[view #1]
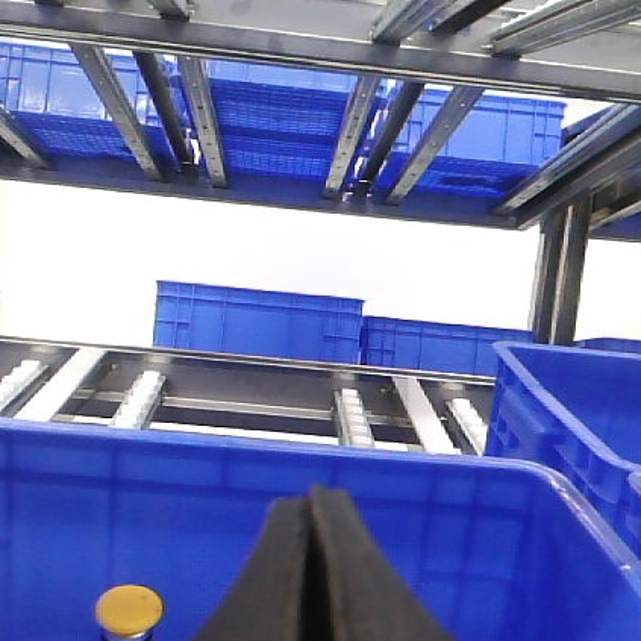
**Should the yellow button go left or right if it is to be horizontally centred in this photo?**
Right

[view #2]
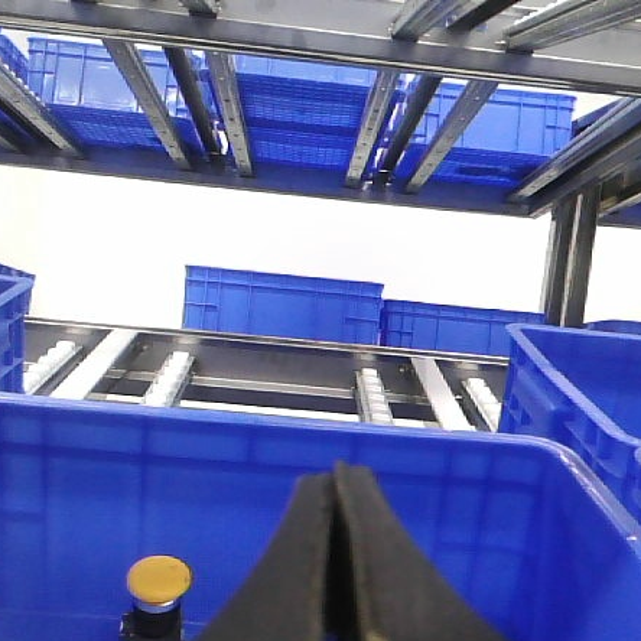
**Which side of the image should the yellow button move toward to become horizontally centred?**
Right

